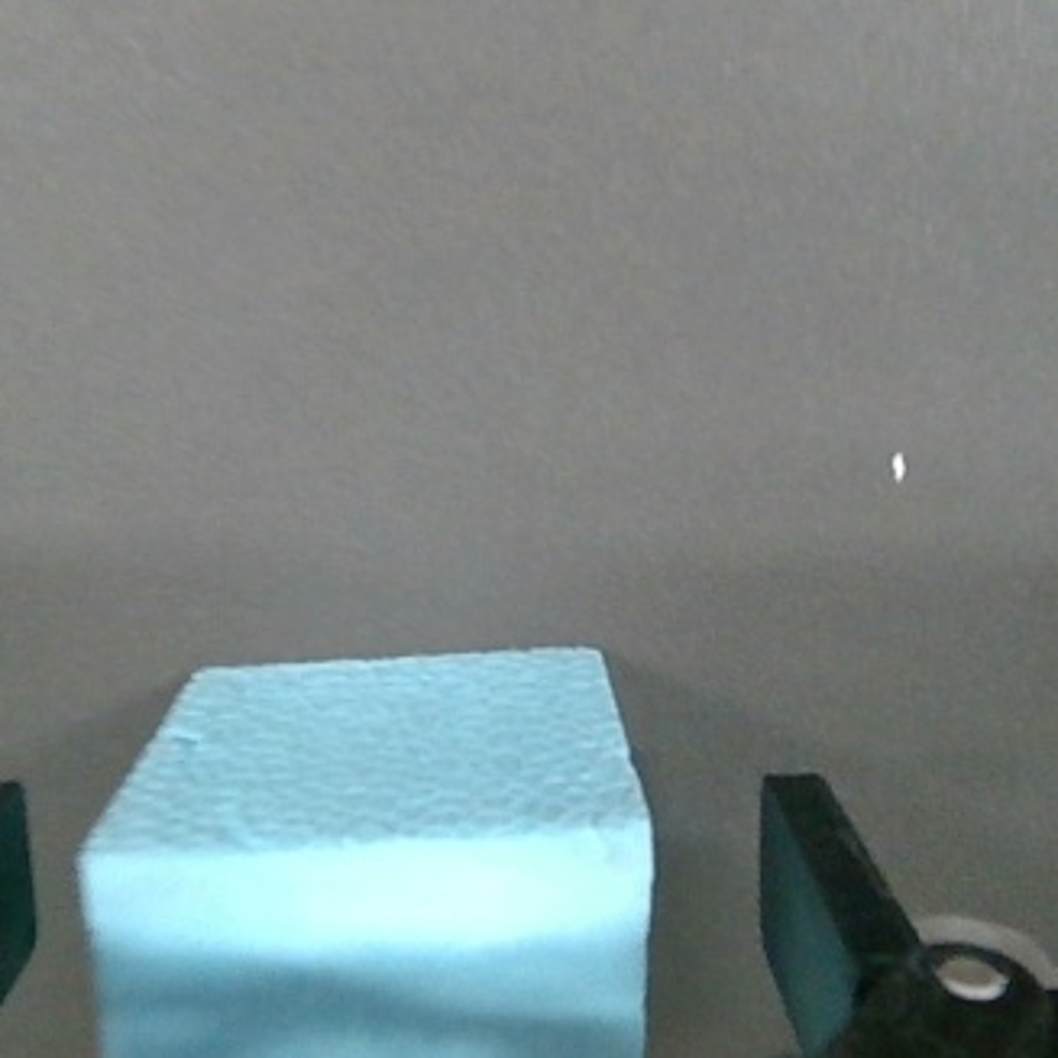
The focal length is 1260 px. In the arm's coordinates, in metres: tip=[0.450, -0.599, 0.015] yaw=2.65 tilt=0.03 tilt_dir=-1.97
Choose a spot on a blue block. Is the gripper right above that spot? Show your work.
Blue block: at (373, 894)
Where the gripper would land: (400, 860)
Gap right in the image ≈ 0.000 m
Gap up in the image ≈ 0.015 m (as if seen from straight overhead; perspective puts the point's pixel below the landing spot)
Image right, in the arm's axes = (cos(yaw), sin(yaw)) = (cos(2.65), sin(2.65)) = (-0.882, 0.472)
Image up, in the arm's axes = (-sin(yaw), cos(yaw)) = (-0.472, -0.882)
Move = gap right × image right + gap up × image up = 0.000 × (-0.882, 0.472) + 0.015 × (-0.472, -0.882) = (-0.007, -0.013) m
Target = tip + move = (0.450, -0.599) + (-0.007, -0.013) = (0.443, -0.612) m
Length of the move = √((-0.007)² + (-0.013)²) = 0.015 m
Lined up (within 0.02 m)? 0.015 < 0.02, so yes
